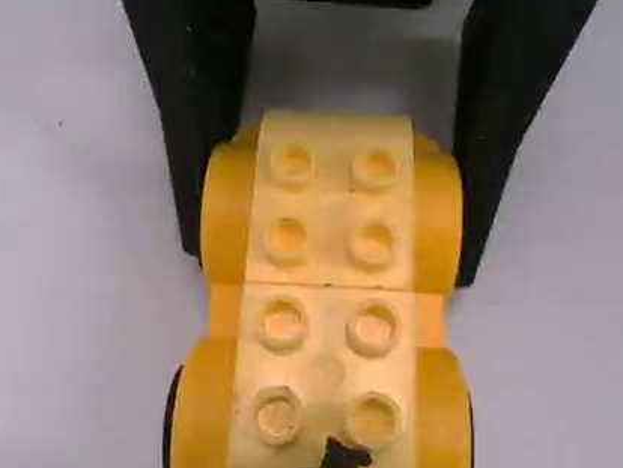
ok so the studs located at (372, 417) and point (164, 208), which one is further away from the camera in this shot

point (164, 208)

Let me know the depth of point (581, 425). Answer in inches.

5.3

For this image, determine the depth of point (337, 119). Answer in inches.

5.0

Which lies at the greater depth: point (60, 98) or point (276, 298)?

point (60, 98)

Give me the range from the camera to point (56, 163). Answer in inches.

6.5

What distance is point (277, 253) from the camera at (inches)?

4.4

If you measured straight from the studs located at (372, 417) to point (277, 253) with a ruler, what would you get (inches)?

1.4

